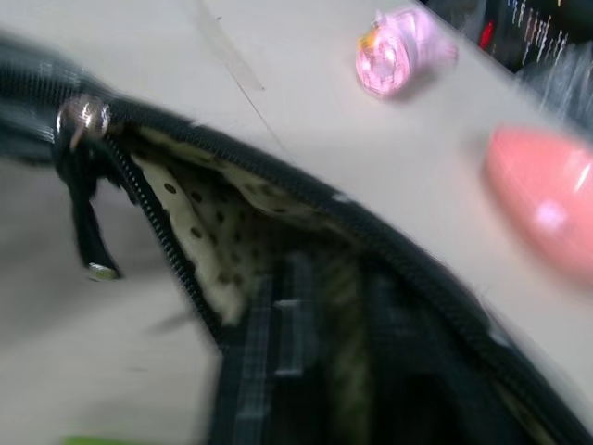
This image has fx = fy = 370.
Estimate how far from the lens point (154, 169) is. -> 9.1 centimetres
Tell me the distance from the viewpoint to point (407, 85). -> 38.0 centimetres
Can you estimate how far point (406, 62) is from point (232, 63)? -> 15.1 centimetres
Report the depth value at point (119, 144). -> 8.7 centimetres
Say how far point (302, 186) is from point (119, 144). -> 4.8 centimetres
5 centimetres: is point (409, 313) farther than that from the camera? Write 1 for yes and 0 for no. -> 1
